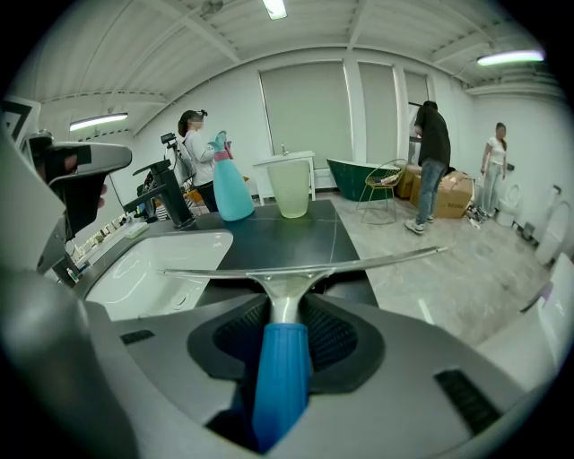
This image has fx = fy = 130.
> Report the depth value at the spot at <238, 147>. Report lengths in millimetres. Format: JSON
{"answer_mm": 2285}
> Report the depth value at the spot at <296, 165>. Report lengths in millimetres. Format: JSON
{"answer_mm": 210}
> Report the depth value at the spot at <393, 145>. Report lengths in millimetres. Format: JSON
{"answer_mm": 1883}
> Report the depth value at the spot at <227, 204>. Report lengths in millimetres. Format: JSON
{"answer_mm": 254}
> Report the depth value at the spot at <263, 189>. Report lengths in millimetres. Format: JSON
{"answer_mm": 2179}
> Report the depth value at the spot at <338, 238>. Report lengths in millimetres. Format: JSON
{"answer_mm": 186}
